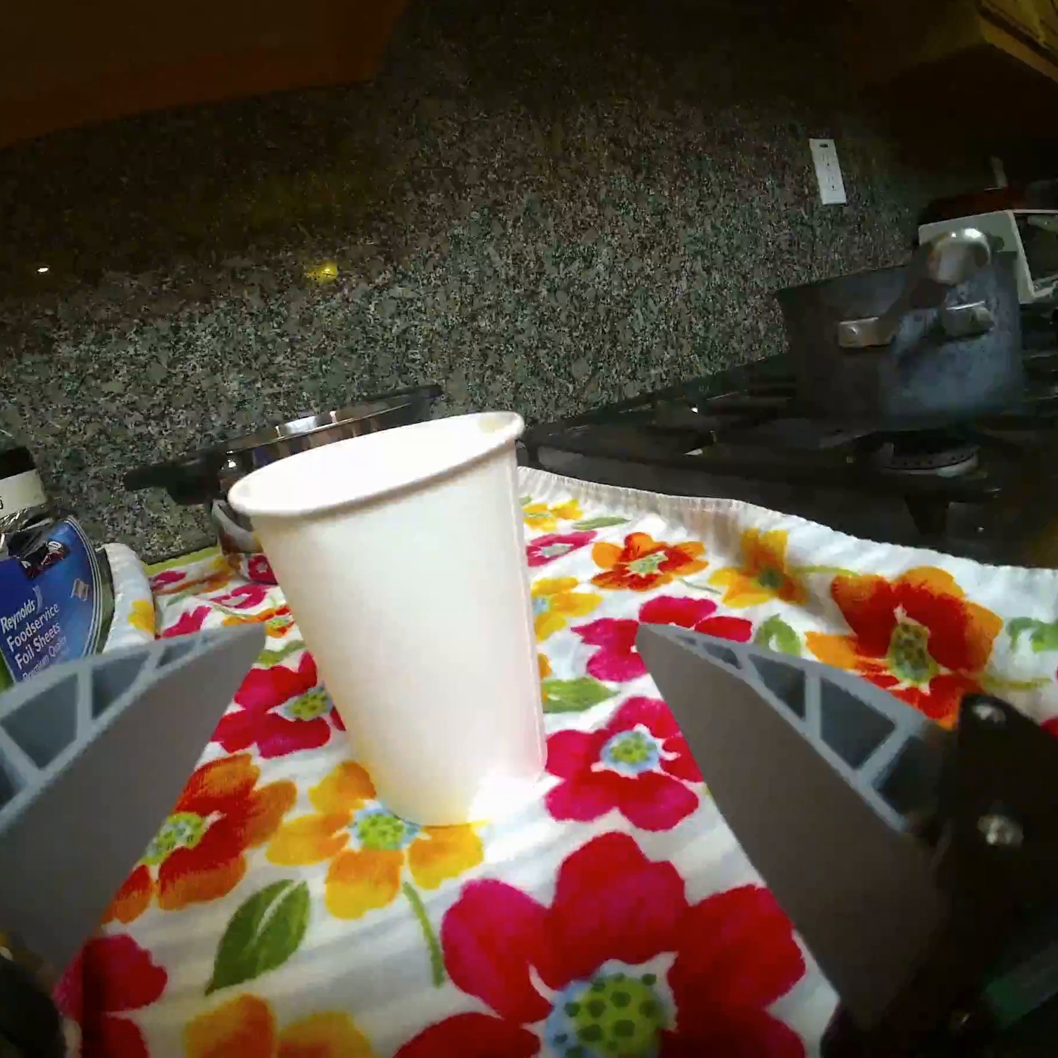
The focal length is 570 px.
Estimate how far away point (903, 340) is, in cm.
28.3
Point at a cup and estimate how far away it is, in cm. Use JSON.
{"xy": [388, 533], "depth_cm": 12.8}
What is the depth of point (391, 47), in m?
0.60
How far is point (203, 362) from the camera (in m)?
0.58
